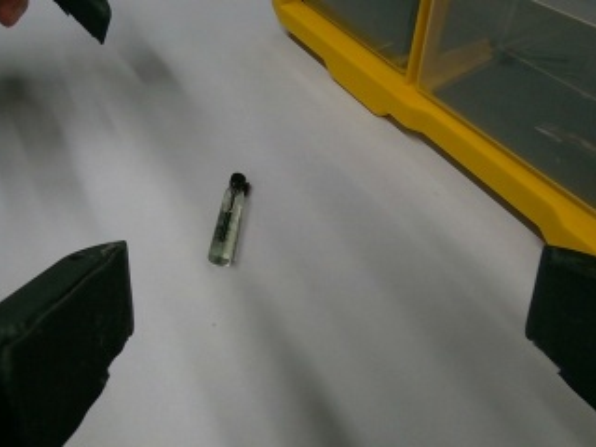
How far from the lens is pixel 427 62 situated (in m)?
0.205

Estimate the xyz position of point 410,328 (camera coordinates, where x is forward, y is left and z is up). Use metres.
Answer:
(0.167, -0.046, -0.043)

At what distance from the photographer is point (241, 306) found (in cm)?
17.7

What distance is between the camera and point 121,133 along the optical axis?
25.0 centimetres

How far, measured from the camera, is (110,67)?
0.295 metres

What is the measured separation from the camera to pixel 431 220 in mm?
199

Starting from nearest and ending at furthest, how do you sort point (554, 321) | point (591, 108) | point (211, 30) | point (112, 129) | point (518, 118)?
point (554, 321)
point (591, 108)
point (518, 118)
point (112, 129)
point (211, 30)

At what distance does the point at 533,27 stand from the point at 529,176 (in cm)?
6.2

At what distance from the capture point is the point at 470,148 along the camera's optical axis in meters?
0.198

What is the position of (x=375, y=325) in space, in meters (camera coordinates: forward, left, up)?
(0.169, -0.032, -0.042)

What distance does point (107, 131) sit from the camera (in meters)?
0.252

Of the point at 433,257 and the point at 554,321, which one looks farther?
the point at 433,257

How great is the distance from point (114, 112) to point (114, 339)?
22.5 cm

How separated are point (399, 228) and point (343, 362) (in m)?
0.071

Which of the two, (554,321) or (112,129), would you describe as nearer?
(554,321)

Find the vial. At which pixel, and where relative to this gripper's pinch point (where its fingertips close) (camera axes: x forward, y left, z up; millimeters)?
[228, 222], offset (84, 40, 7)

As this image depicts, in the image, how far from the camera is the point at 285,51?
0.294m

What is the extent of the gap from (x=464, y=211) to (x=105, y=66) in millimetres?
269
